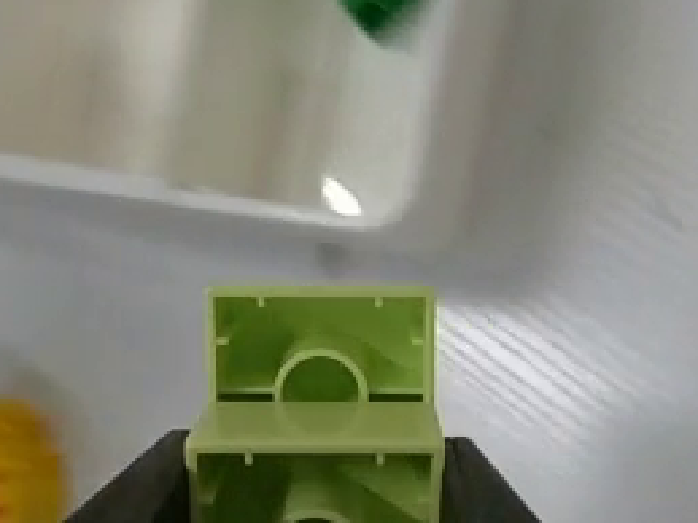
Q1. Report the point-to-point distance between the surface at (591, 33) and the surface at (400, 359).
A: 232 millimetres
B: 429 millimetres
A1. A

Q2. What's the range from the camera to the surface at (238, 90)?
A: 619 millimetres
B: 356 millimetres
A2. B

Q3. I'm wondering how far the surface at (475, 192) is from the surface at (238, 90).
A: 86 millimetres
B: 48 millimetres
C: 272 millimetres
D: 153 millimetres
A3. A

